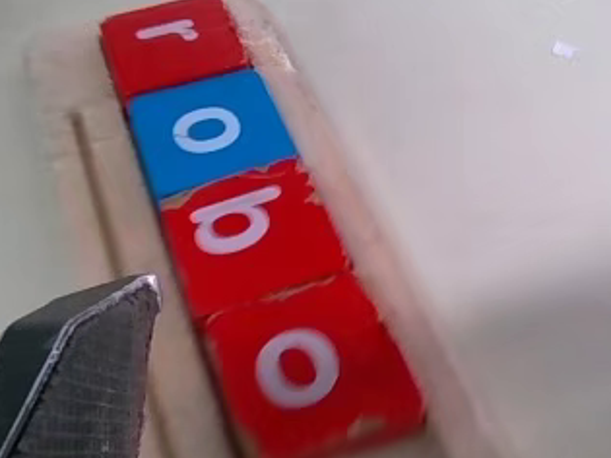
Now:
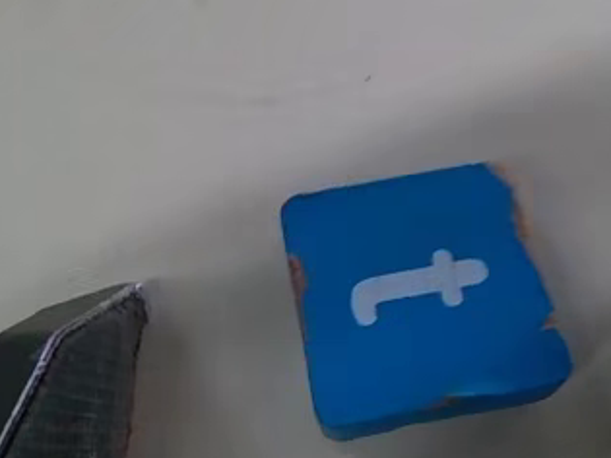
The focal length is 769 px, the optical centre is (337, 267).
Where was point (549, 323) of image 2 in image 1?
moved
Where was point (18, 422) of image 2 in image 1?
on the gripper
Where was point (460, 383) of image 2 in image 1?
moved
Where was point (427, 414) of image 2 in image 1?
moved
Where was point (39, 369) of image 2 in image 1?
on the gripper
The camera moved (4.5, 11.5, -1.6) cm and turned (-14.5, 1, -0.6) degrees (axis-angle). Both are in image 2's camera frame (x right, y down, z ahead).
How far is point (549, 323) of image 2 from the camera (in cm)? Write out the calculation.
Match in image 1: it moved, so can't triangulate
Depth by eye ≈ 9.2 cm
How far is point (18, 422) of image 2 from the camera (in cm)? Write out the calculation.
Match in image 1: it moves with the camera, so can't triangulate
Depth by eye ≈ 6.5 cm
